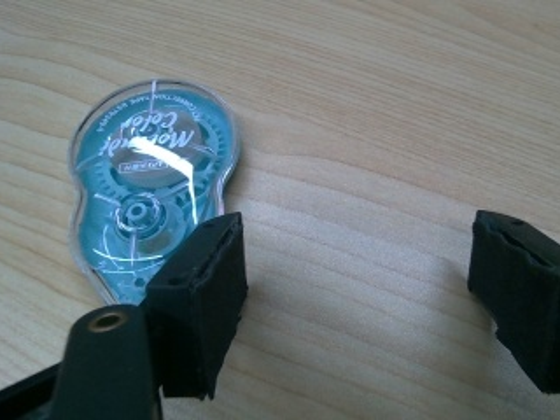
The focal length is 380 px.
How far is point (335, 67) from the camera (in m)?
0.155
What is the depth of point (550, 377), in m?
0.068
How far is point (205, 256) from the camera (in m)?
0.072
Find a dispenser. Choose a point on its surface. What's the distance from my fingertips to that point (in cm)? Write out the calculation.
Where the fingertips would meet: at (354, 239), depth ~ 11.2 cm
Dispenser: at (151, 188), depth ~ 11.1 cm
Ahead = object depth - fingertip depth = 11.1 - 11.2 = -0.1 cm
Right of the fingertips ~ -5.9 cm
Down from the fingertips ~ -1.5 cm
Distance = sqrt(ahead**2 + right**2 + down**2) = sqrt((-0.1)**2 + (-5.9)**2 + (-1.5)**2) = 6.1 cm
